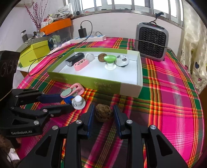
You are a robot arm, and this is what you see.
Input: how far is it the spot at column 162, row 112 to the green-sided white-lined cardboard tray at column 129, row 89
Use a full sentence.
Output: The vector from the spot at column 162, row 112 to the green-sided white-lined cardboard tray at column 129, row 89 has a length of 85 millimeters.
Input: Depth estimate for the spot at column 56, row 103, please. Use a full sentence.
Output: As far as I can tell, the spot at column 56, row 103 is 151 millimeters from the camera.
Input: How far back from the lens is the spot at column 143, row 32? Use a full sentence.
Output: The spot at column 143, row 32 lies at roughly 188 millimeters from the camera.
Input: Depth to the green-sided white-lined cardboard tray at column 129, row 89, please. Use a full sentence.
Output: The green-sided white-lined cardboard tray at column 129, row 89 sits 134 millimeters from the camera.
